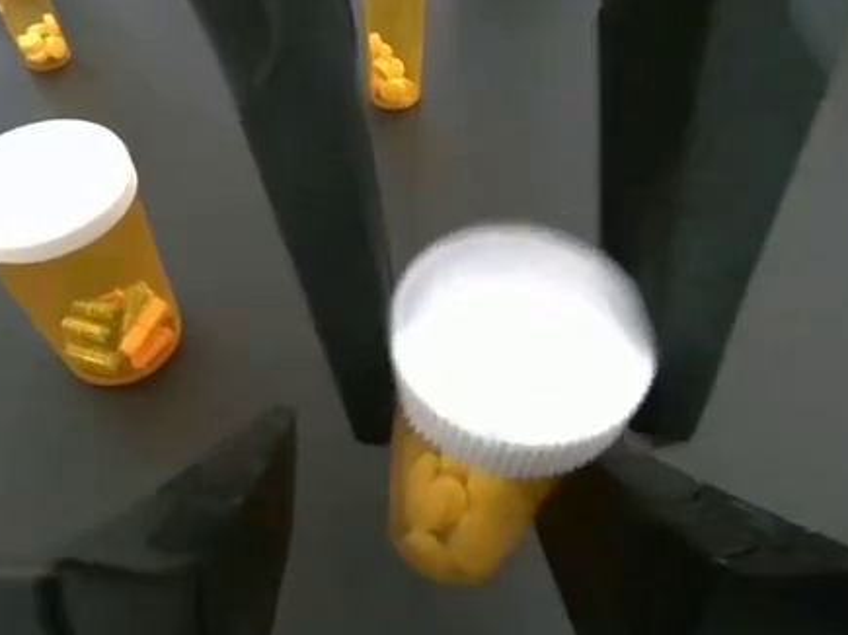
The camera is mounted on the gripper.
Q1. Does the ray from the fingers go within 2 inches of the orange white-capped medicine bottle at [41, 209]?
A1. no

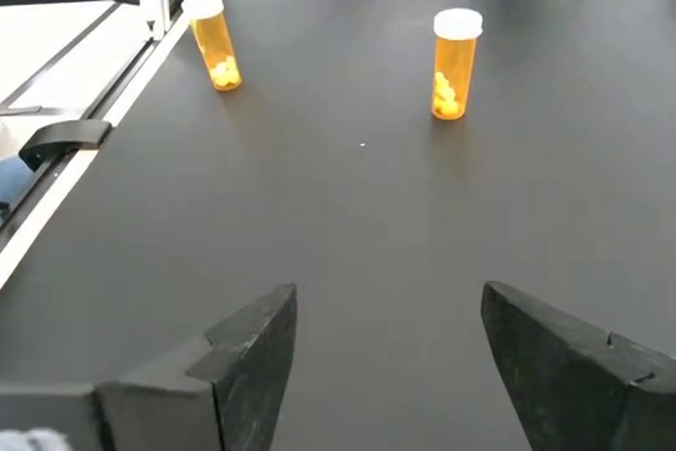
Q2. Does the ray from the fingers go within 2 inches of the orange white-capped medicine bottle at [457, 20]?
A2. no

